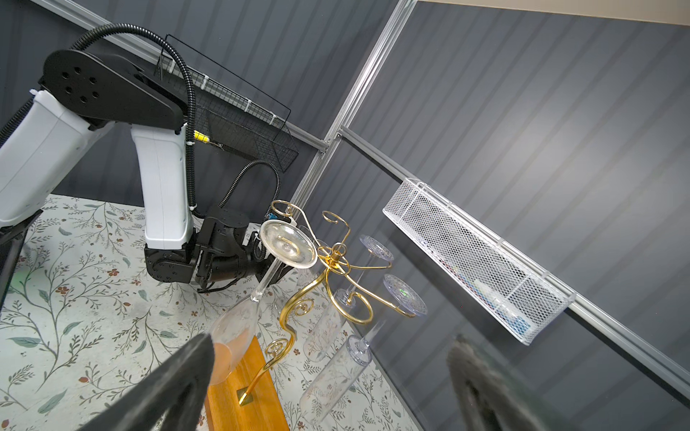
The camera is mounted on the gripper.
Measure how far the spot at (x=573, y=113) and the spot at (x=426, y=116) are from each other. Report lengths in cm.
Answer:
About 33.8 cm.
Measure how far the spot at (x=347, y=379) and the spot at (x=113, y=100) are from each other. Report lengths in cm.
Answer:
About 45.1 cm.
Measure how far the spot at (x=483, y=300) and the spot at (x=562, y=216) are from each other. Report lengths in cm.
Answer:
About 24.7 cm.
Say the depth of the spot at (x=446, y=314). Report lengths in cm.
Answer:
About 63.6 cm.
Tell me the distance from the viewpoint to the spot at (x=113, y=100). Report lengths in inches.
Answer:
About 10.9 in.
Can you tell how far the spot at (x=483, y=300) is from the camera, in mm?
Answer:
About 481 mm.
